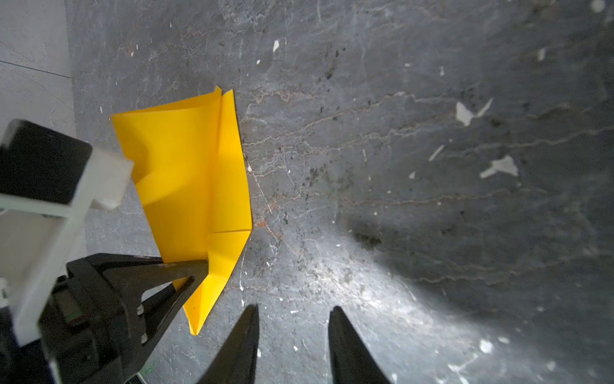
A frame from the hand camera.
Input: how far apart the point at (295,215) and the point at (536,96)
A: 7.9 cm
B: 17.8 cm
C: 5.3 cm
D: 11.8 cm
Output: D
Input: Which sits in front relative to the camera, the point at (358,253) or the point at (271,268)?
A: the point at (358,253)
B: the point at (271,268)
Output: A
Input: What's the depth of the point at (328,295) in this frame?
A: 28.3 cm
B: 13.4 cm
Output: B
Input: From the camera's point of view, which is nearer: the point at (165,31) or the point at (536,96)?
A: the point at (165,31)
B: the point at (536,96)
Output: B
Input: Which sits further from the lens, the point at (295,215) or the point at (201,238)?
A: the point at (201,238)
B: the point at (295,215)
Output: A
